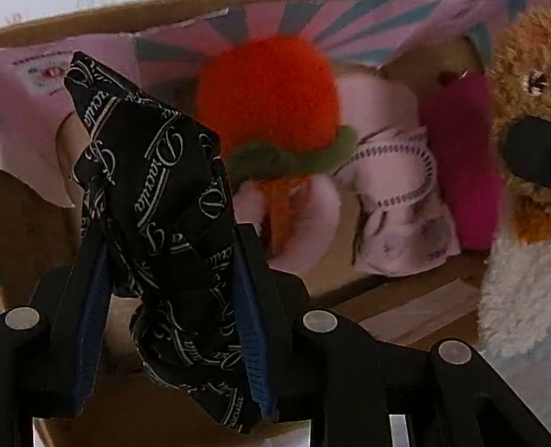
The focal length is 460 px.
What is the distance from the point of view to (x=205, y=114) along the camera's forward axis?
203 mm

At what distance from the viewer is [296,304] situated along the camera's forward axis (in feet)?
0.300

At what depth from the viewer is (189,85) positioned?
0.707 feet

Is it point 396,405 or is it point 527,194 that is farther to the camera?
point 527,194

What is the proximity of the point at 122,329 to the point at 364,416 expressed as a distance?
185mm

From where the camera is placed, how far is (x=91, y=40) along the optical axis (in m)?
0.148

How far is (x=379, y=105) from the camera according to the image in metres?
0.261

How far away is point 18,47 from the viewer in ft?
0.450

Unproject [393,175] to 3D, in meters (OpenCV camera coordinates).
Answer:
(0.066, -0.024, 0.248)

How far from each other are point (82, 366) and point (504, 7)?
0.283 metres

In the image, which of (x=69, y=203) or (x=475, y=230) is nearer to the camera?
(x=69, y=203)

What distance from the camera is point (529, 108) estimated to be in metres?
0.126

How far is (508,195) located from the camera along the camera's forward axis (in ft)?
0.461

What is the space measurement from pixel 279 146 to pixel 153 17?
0.260 feet

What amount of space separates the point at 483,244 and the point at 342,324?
20.2 cm

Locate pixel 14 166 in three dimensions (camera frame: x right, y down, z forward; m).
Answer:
(-0.098, -0.019, 0.150)

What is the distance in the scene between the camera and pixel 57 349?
69 millimetres

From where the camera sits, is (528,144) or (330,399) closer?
(330,399)

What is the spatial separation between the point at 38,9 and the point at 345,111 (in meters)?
0.191

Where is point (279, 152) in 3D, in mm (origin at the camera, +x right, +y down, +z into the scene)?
(2, -31, 201)

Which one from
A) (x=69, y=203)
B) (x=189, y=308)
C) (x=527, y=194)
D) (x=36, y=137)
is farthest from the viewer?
(x=69, y=203)

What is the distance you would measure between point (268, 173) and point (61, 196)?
0.325ft

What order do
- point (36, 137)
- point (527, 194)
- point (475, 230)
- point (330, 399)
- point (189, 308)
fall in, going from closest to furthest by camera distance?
point (330, 399)
point (189, 308)
point (527, 194)
point (36, 137)
point (475, 230)
